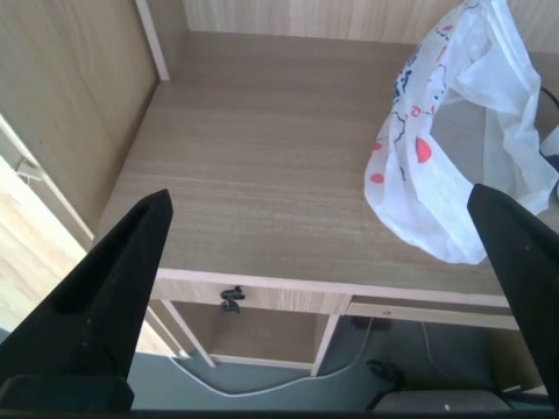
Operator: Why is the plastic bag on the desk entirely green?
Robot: The plastic bag is not green; it is white with red and blue markings.
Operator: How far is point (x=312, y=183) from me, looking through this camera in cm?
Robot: 49.7
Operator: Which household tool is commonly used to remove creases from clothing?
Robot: An iron
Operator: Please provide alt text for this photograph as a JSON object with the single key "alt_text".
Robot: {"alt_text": "A wooden desk seen from above between two dark gripper fingers, with a printed plastic bag on the right and an open compartment below."}
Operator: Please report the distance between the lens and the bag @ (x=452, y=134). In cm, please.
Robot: 54.9
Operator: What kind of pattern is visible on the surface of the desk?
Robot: Wood grain
